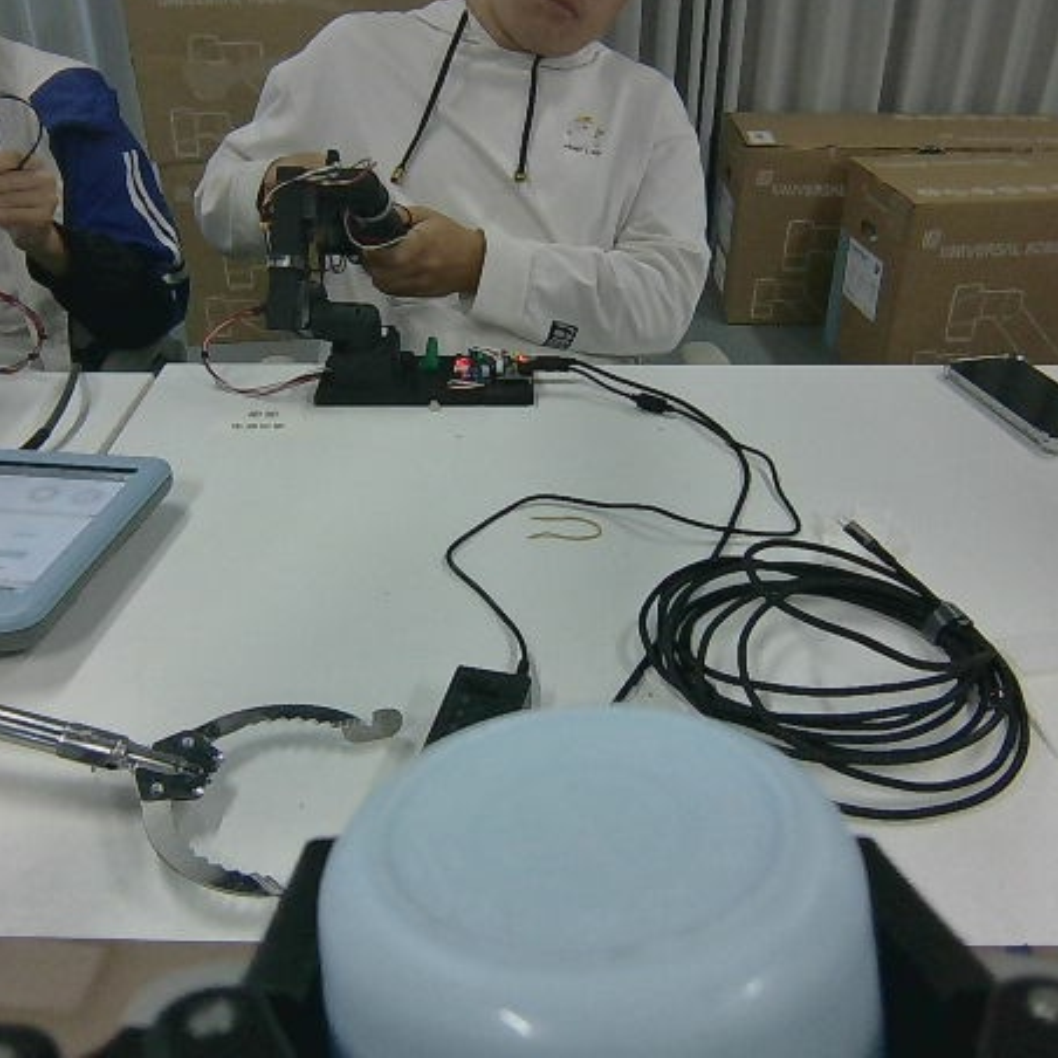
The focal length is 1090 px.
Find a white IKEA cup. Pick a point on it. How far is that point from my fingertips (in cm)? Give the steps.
Where the fingertips would meet: pixel (588, 888), depth: about 16.0 cm
White IKEA cup: pixel (605, 881), depth: about 11.0 cm
Ahead = object depth - fingertip depth = 11.0 - 16.0 = -5.0 cm
Right of the fingertips: about -0.2 cm
Down from the fingertips: about -1.9 cm
Total distance = sqrt(ahead^2 + right^2 + down^2) = sqrt((-5.0)^2 + (-0.2)^2 + (-1.9)^2) = 5.4 cm
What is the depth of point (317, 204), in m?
0.98
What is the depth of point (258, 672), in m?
0.67
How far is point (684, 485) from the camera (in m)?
0.85
